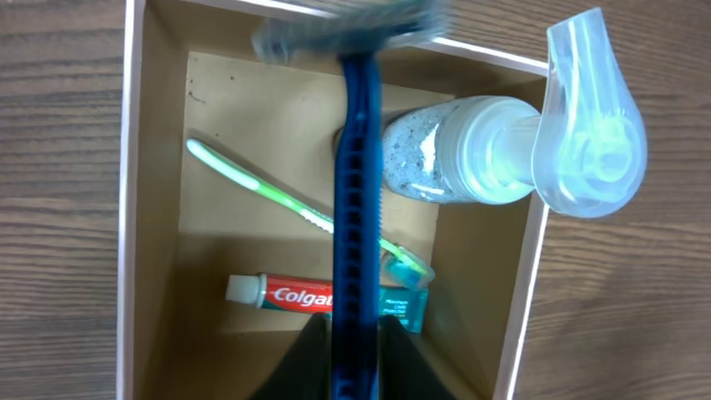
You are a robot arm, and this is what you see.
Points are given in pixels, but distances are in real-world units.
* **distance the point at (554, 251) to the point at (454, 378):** 159 mm
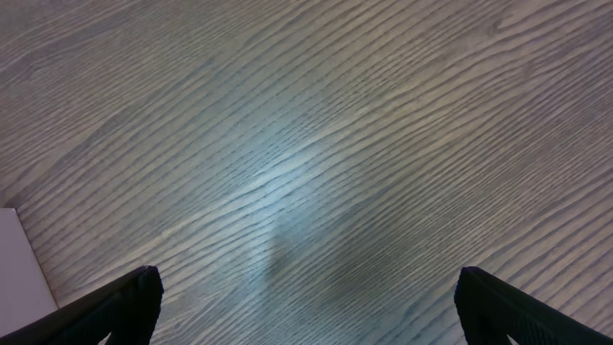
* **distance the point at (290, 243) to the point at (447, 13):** 264 mm
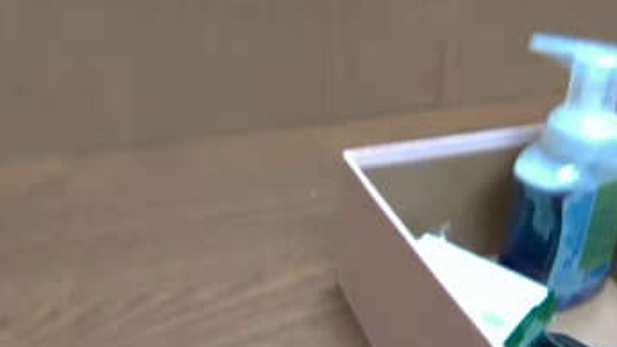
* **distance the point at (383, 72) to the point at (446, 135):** 99 mm
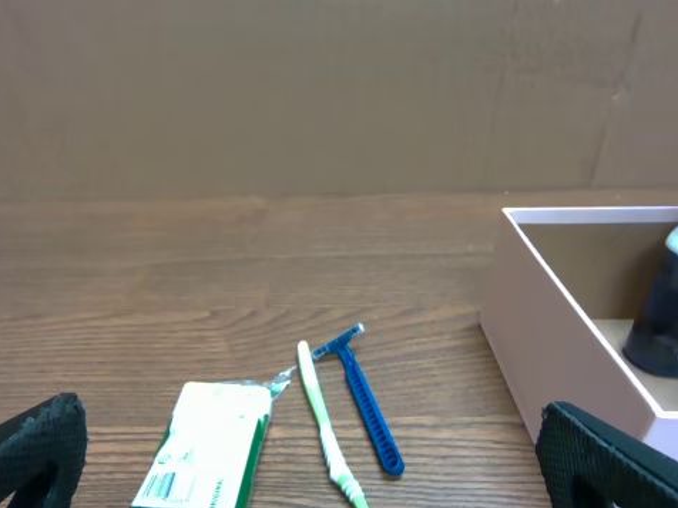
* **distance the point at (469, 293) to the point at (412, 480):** 200 mm
